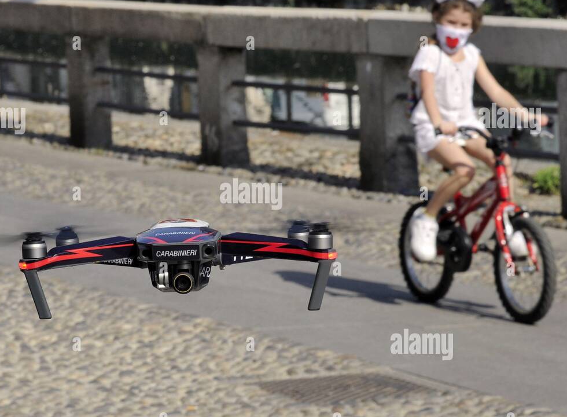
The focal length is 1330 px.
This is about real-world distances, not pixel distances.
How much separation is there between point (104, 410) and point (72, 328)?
5.30 feet

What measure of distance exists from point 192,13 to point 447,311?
6.64 metres

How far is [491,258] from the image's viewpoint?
947 cm

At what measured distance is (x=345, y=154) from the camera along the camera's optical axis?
16.2 metres

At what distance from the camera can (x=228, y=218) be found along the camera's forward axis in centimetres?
777

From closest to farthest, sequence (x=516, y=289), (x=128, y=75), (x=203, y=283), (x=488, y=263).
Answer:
1. (x=203, y=283)
2. (x=516, y=289)
3. (x=488, y=263)
4. (x=128, y=75)

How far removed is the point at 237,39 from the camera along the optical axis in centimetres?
1349

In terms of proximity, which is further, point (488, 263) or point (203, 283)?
point (488, 263)

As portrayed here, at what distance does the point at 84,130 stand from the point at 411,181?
160 inches

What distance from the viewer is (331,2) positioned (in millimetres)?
36005

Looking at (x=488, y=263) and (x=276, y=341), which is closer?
(x=276, y=341)

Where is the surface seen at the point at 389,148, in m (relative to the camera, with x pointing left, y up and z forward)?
(-0.99, 0.56, 12.52)

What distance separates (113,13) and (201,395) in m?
8.75

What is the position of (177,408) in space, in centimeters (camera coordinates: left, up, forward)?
(48, -91, 604)

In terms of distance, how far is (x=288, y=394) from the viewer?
6.31 meters

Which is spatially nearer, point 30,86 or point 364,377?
point 364,377

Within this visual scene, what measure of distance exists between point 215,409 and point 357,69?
22.5 ft

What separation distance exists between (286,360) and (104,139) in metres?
8.38

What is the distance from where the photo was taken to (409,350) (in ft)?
24.6

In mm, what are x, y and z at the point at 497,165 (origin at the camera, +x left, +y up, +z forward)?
(-967, 192, 6020)

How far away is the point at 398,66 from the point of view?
40.6 ft

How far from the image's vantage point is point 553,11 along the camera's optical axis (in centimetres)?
3107

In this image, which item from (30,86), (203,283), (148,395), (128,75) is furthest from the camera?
(30,86)
